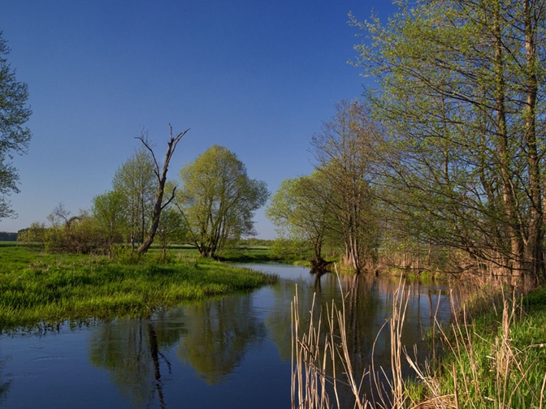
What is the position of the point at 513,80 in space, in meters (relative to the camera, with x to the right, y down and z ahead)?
(5.55, -2.87, 10.12)

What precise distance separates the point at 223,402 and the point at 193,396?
1.55 feet

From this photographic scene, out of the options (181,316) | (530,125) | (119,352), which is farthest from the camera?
(181,316)

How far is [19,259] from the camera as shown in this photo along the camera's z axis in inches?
708

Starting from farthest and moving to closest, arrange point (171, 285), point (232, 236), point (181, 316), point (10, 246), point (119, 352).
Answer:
point (232, 236) → point (10, 246) → point (171, 285) → point (181, 316) → point (119, 352)

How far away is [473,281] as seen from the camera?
13.4m

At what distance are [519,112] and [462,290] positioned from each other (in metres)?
7.23

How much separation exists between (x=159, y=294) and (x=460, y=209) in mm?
9459

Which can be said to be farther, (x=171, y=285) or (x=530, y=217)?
(x=171, y=285)

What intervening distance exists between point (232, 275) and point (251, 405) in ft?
49.1

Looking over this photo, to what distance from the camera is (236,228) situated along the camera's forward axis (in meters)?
41.8

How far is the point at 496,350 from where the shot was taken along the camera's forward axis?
10.4ft

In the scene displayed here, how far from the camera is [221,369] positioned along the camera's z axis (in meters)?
7.38

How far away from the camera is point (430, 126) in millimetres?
9934

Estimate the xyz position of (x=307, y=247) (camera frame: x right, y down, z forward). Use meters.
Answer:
(3.32, 4.20, 41.48)

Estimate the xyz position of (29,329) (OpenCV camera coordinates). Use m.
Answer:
(-5.51, 2.84, 9.12)

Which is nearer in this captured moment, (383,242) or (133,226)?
(383,242)

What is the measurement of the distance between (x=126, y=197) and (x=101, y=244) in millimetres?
11485

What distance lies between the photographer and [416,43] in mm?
10060

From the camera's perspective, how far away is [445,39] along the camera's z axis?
10084 millimetres

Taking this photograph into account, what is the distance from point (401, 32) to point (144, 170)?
101 feet

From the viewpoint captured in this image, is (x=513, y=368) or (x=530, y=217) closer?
(x=513, y=368)

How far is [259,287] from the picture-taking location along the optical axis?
66.7 ft
